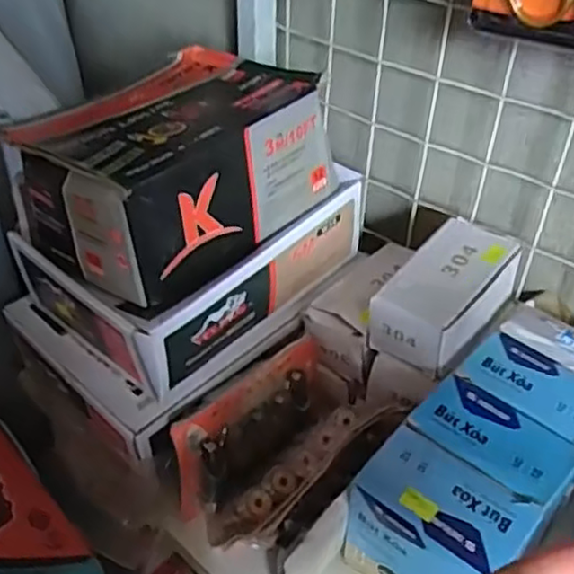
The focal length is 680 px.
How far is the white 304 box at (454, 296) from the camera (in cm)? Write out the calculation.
Edge pixels: (500, 234), (390, 355)
Physical size ≈ 11.6 cm
Apparent size = √((500 - 390)² + (355 - 234)²) = 164 px
Depth = focal length · physical size / apparent size = 680 · 11.6 / 164 = 48.1 cm
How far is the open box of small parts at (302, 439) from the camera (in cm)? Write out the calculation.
Edge pixels: (210, 545), (404, 403)
Physical size ≈ 17.0 cm
Apparent size = √((404 - 210)² + (545 - 403)²) = 240 px
Depth = focal length · physical size / apparent size = 680 · 17.0 / 240 = 48.2 cm
